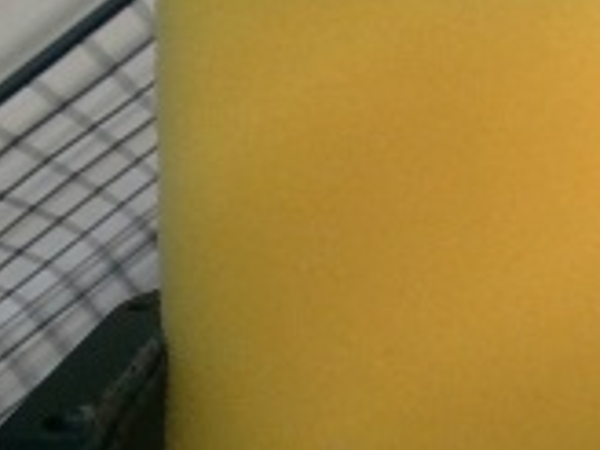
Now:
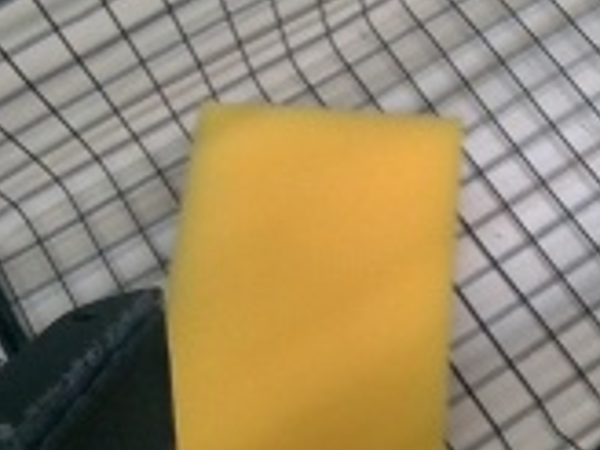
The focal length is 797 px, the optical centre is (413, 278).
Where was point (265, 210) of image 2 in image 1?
hidden
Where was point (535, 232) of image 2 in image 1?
hidden
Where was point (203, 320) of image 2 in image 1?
out of view
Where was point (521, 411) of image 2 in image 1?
out of view
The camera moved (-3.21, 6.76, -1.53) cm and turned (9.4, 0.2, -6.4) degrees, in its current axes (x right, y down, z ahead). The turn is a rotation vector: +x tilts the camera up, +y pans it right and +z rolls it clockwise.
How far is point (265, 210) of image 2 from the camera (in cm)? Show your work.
Match in image 1: hidden, so can't triangulate
Depth by eye: about 19.1 cm
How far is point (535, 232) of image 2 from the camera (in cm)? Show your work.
Match in image 1: hidden, so can't triangulate
Depth by eye: about 22.5 cm
